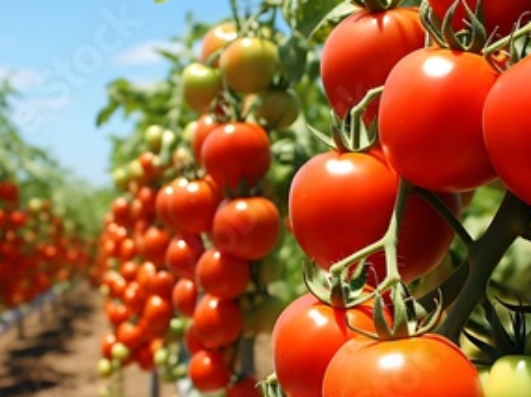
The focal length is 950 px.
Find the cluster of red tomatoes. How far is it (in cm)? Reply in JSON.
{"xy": [198, 226], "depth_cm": 87.3}
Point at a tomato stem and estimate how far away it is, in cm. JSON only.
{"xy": [485, 261], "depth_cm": 42.2}
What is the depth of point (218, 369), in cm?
88.8
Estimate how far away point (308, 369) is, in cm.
42.8
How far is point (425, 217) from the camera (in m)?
0.446
